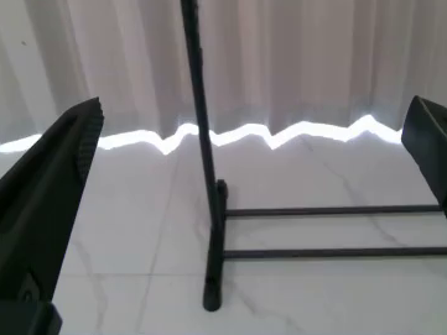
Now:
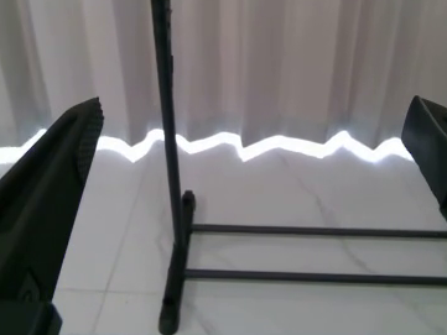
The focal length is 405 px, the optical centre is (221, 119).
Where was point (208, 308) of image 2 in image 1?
[248, 285]
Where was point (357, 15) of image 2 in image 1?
[373, 1]
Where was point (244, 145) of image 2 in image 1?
[272, 133]
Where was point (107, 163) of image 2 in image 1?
[144, 156]
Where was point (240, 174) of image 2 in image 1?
[270, 161]
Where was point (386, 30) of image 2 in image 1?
[404, 13]
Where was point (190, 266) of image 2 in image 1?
[227, 248]
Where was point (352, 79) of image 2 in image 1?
[372, 64]
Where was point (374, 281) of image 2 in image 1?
[405, 253]
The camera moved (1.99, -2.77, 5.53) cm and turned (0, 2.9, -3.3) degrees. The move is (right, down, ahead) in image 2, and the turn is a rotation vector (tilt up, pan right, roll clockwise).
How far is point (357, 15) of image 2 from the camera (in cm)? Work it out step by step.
Match in image 1: (373, 1)
Lens distortion: small
Without the rotation = (373, 1) rotated by (0, -2.9, 3.3) degrees = (356, 11)
Parallax in y = 11 - 15 = -4 px, too small to triangulate
Depth by eye ≈ 118.6 cm
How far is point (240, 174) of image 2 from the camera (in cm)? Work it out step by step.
Match in image 1: (270, 161)
Lens distortion: small
Without the rotation = (270, 161) rotated by (0, -2.9, 3.3) degrees = (247, 163)
Parallax in y = 163 - 174 = -11 px
Pixels from centre = 163 - 119 = 44 px
Depth = (focal length · move down - pixels from centre · move ahead) / parallax = (405 · (-2.77) - 44 · 5.53) / (-11) = (-1121.85 - 243.32) / (-11) = -1365.17 / (-11) = 124.1 cm
